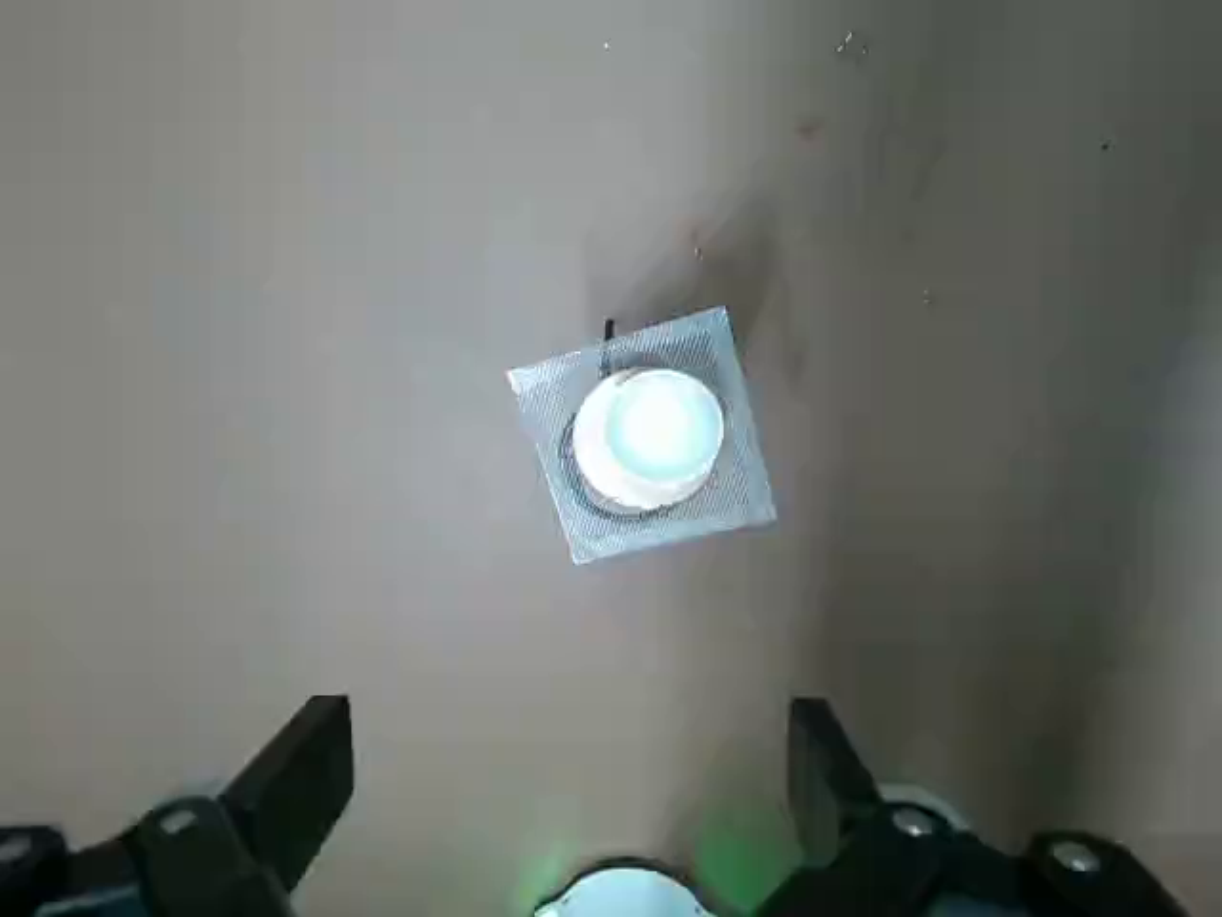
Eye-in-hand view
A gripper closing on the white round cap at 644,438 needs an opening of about 3.4 inches.
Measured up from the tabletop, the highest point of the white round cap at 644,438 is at 6.1 inches.
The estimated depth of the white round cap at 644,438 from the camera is 16.0 inches.
